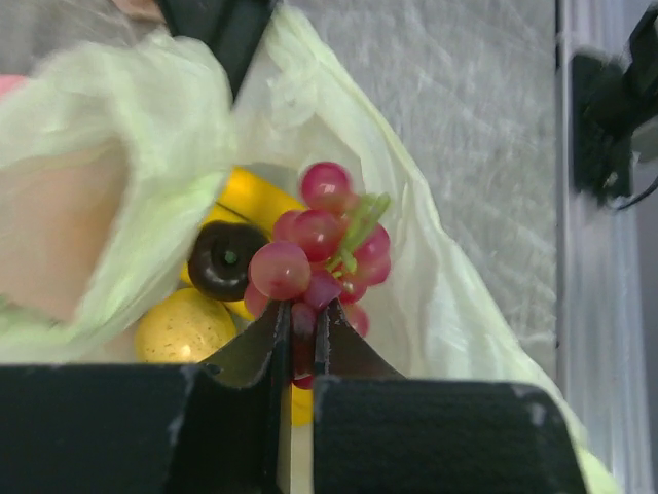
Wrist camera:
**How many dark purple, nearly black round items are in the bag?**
One

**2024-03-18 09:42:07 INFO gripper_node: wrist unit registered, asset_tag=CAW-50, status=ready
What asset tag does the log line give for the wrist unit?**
The asset tag in the log line is CAW-50.

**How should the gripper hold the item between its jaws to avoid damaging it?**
Gently, without squeezing hard

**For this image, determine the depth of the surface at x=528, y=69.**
50.0 centimetres

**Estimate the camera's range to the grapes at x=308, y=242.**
14.5 centimetres

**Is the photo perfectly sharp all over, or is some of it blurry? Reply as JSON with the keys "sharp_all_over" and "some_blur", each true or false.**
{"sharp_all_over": false, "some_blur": true}

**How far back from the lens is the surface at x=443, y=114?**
45.9 centimetres

